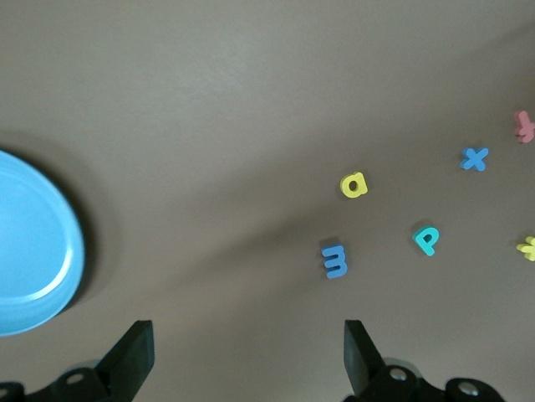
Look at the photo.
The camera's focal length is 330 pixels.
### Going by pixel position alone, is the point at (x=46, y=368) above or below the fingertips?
below

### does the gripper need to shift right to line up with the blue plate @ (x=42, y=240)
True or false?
false

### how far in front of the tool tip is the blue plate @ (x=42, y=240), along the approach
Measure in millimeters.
164

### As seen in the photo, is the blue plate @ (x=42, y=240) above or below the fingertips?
above

